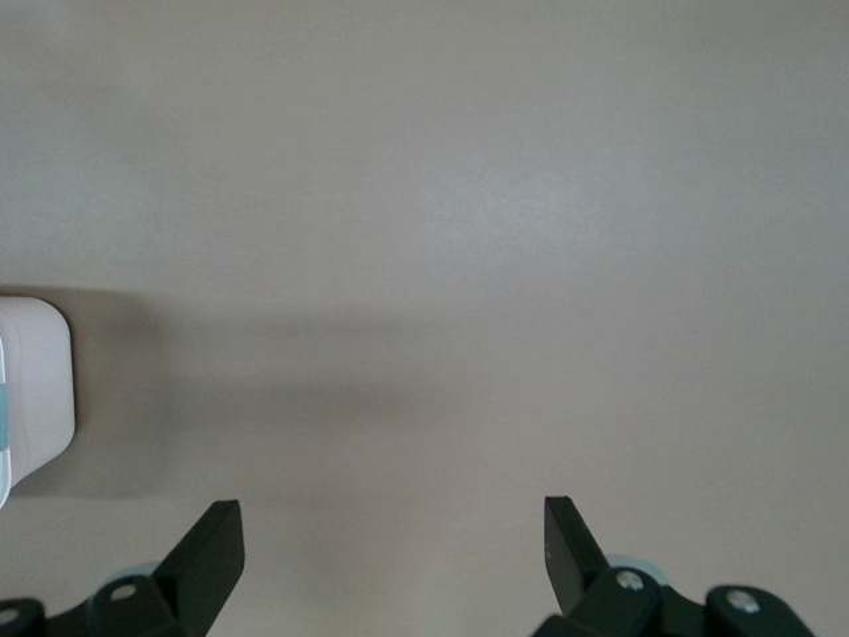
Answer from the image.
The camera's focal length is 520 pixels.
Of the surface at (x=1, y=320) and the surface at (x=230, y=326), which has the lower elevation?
The surface at (x=230, y=326) is lower.
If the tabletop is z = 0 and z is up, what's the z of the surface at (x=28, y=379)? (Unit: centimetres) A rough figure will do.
It's 10 cm up.
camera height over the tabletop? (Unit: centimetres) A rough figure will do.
The camera is at 60 cm.
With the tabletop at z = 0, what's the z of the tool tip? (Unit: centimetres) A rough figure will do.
The drop is 44 cm.
